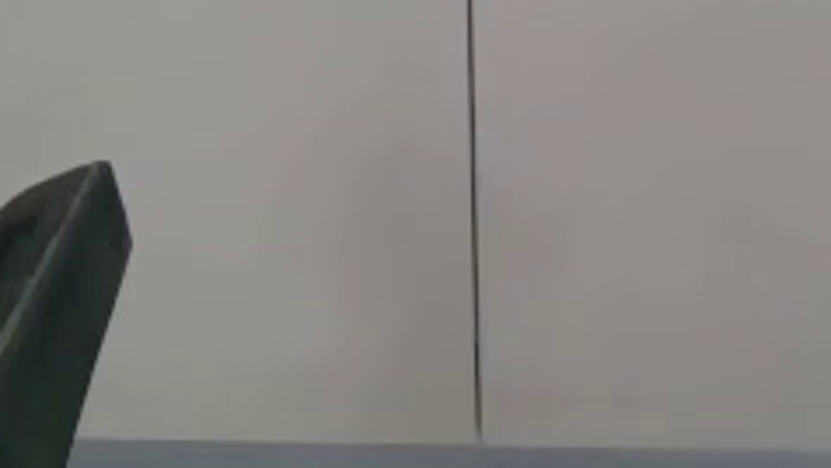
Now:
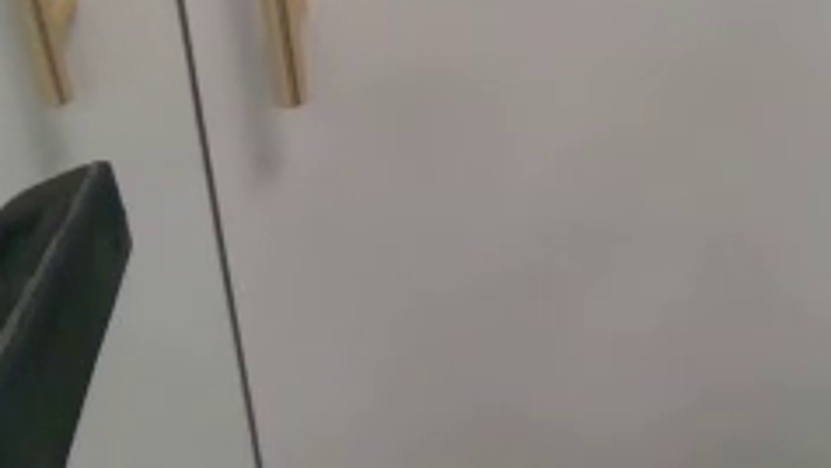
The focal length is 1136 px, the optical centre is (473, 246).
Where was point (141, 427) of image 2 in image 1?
[398, 131]
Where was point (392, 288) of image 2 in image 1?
[583, 18]
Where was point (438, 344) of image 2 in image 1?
[609, 63]
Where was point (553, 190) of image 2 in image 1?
out of view
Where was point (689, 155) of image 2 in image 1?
out of view
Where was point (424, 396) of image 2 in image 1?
[596, 105]
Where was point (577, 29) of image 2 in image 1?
out of view
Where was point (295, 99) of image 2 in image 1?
out of view
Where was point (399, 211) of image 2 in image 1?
out of view
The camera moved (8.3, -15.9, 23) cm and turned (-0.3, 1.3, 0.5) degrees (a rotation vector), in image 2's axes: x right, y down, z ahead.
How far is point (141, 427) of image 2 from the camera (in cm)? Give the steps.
Match in image 1: (398, 131)
Lens distortion: small
Without the rotation = (398, 131) rotated by (0.3, -1.3, -0.5) degrees = (371, 126)
Shift in y = 126 − 427 = -301 px
Pixels from centre = 126 − 246 = -120 px
Depth = (focal length × move down − pixels from centre × move ahead) / shift = (1136 × (-15.9) − (-120) × 23) / (-301) = (-18062.4 − (-2760)) / (-301) = -15302.4 / (-301) = 50.8 cm
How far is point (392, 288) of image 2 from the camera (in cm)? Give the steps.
Match in image 1: (583, 18)
Lens distortion: small
Without the rotation = (583, 18) rotated by (0.3, -1.3, -0.5) degrees = (555, 11)
Shift in y = 11 − 288 = -277 px
Pixels from centre = 11 − 246 = -235 px
Depth = (focal length × move down − pixels from centre × move ahead) / shift = (1136 × (-15.9) − (-235) × 23) / (-277) = (-18062.4 − (-5405)) / (-277) = -12657.4 / (-277) = 45.7 cm
